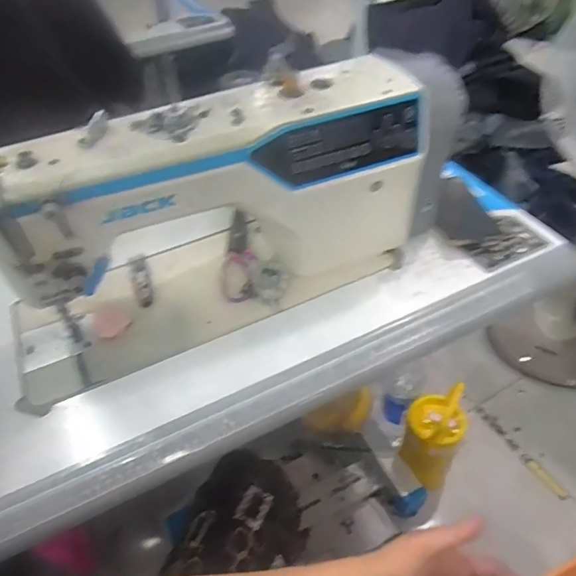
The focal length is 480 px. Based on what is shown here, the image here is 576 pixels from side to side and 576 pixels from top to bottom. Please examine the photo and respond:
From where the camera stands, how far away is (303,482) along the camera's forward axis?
3.651 ft

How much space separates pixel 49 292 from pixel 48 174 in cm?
12.2

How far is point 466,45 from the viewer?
1.210 metres

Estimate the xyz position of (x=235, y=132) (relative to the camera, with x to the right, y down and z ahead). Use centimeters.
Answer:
(-4.8, -14.2, 44.1)

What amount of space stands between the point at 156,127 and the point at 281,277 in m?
0.229

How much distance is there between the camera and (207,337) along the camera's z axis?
0.554 metres

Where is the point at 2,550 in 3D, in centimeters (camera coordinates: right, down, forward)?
(-25.2, 23.2, 42.6)

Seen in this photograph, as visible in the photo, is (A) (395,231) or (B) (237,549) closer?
(B) (237,549)

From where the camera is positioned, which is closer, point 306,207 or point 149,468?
point 149,468

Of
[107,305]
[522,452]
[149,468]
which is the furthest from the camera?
[522,452]

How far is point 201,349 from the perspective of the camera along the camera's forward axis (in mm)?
544

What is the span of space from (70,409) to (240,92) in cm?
36.7

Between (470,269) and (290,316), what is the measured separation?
0.763 feet

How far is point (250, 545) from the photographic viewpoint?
522mm

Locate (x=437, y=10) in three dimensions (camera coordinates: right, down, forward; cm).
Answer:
(37.9, -70.2, 122.4)

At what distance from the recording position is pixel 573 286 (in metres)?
1.257

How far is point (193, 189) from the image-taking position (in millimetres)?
456

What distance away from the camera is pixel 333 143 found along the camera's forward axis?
485 mm

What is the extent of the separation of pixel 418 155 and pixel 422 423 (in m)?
0.603

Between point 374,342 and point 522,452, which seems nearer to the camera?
point 374,342

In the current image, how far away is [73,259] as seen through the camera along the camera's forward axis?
1.500 ft

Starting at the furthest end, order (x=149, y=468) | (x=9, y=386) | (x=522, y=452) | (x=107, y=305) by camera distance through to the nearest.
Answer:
(x=522, y=452) → (x=107, y=305) → (x=9, y=386) → (x=149, y=468)

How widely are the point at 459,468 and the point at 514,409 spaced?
0.657ft
